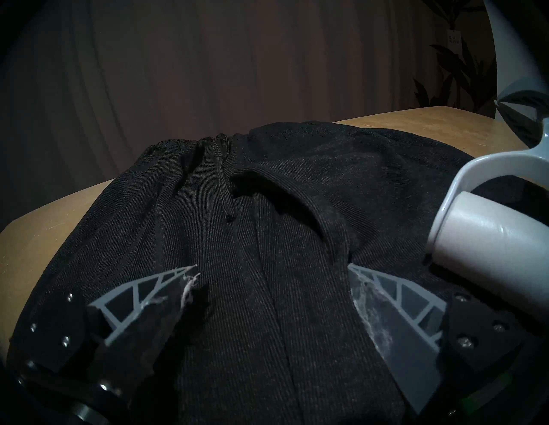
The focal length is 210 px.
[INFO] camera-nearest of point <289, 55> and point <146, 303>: Point <146, 303>.
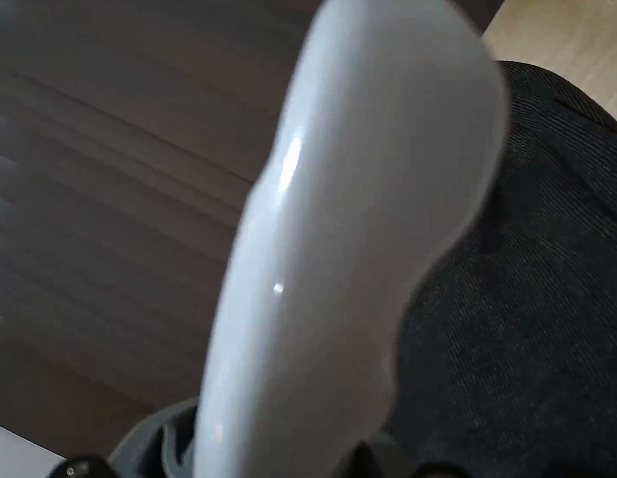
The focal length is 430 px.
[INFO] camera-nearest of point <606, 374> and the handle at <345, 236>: The handle at <345, 236>.
